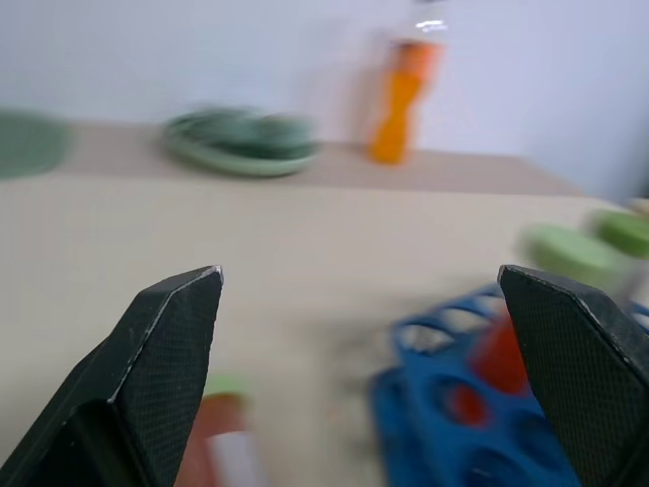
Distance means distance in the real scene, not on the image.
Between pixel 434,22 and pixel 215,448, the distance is 67 cm.
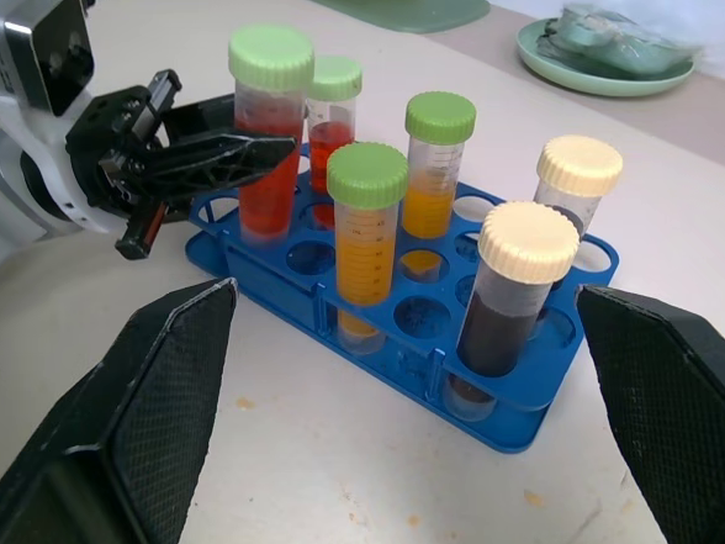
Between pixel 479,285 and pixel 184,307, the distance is 14 cm.
